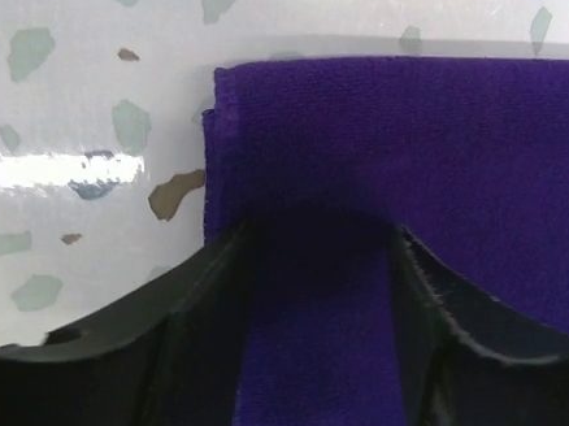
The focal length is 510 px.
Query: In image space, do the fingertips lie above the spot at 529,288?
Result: Yes.
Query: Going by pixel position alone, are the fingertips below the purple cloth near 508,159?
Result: Yes.
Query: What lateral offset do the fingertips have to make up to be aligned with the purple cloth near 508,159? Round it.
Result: 6 cm to the right, roughly.
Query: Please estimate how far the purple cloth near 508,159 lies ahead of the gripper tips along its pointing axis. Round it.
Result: Around 2 cm forward.
